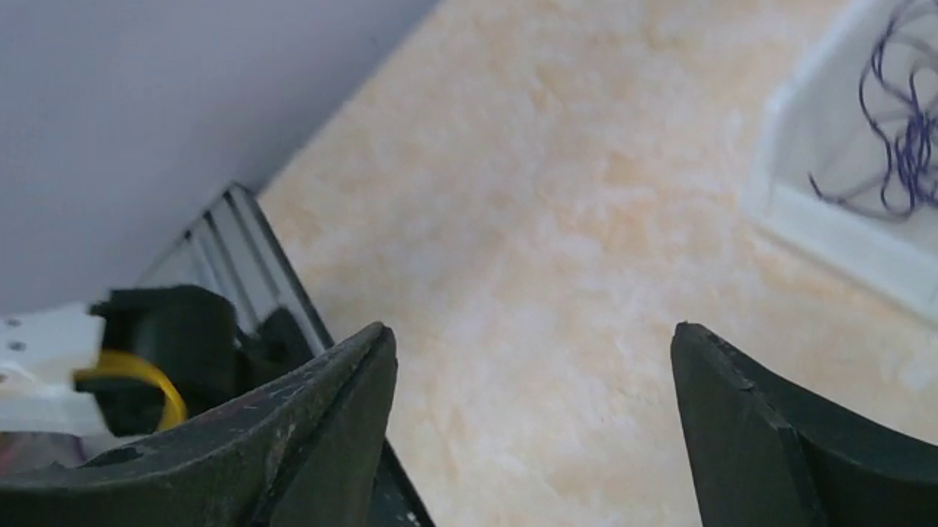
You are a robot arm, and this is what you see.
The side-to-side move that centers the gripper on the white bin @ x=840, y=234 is 143 mm to the right.
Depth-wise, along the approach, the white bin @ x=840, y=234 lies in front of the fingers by 120 mm.
